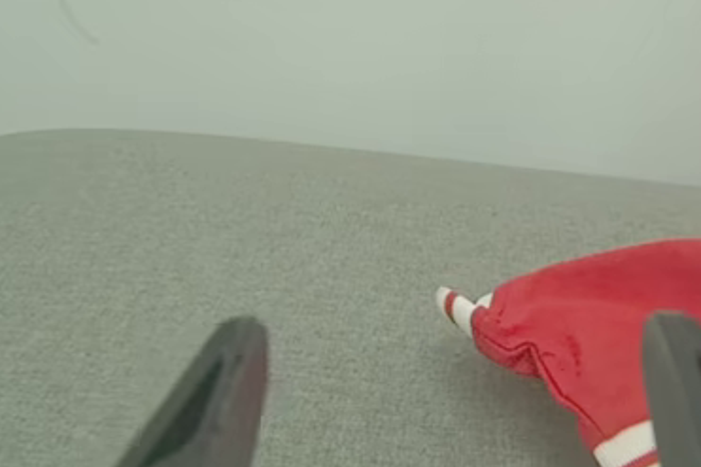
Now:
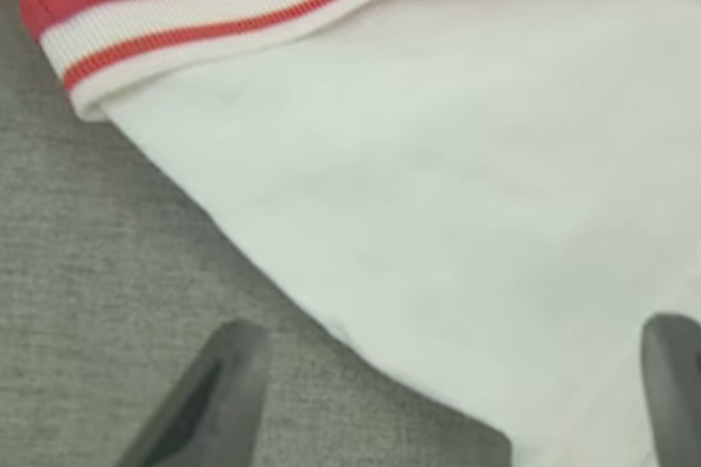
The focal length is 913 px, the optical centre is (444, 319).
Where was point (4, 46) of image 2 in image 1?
[535, 443]
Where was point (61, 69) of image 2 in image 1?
out of view
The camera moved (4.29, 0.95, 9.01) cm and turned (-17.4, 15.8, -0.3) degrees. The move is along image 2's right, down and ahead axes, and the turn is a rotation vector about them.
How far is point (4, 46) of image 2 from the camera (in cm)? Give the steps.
In image 1: (535, 443)
Lens distortion: small
Corrected for the turn = (535, 443) rotated by (17.4, -15.8, 0.3) degrees = (279, 161)
Shift in x = 279 - 4 = 275 px
Pixels from centre = 279 - 444 = -165 px
Depth = (focal length * move right - pixels from centre * move ahead) / shift = (913 * 4.29 - (-165) * 9.01) / 275 = (3916.77 - (-1486.65)) / 275 = 5403.42 / 275 = 19.6 cm
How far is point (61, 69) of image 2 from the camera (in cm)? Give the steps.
In image 1: out of view, so can't triangulate
Depth by eye ≈ 15.7 cm
